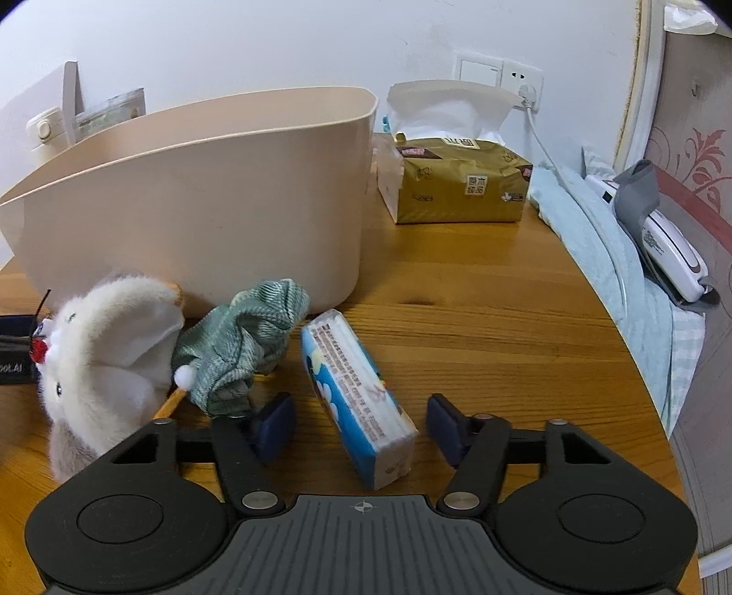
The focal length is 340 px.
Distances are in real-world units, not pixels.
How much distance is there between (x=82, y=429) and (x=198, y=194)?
0.366ft

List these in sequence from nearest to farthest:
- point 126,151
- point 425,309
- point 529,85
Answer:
1. point 425,309
2. point 126,151
3. point 529,85

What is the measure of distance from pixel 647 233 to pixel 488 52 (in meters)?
0.41

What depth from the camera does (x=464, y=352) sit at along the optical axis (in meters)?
0.20

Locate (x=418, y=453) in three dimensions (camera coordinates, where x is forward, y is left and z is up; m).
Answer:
(0.151, -0.026, -0.061)

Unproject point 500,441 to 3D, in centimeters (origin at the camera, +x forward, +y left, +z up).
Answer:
(8.0, -3.6, -3.1)

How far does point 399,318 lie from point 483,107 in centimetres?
22.9

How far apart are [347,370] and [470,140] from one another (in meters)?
0.28

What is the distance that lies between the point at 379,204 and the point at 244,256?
7.85 inches

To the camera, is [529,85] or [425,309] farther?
[529,85]

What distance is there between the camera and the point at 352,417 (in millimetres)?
107

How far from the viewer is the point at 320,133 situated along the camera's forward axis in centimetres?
12.3

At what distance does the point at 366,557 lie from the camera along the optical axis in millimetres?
44

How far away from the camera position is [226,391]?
0.386 ft

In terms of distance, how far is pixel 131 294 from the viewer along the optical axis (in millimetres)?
128

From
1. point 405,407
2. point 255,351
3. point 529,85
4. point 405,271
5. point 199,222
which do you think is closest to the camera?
point 255,351

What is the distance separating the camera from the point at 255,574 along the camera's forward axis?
0.04 m

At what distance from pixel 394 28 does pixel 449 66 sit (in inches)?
4.68

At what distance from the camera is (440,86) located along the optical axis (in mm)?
243

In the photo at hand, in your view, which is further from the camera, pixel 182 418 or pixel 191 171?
pixel 182 418

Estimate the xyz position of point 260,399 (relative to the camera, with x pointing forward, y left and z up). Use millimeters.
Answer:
(170, 54, -40)

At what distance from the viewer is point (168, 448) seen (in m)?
0.07

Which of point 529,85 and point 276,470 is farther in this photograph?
point 529,85
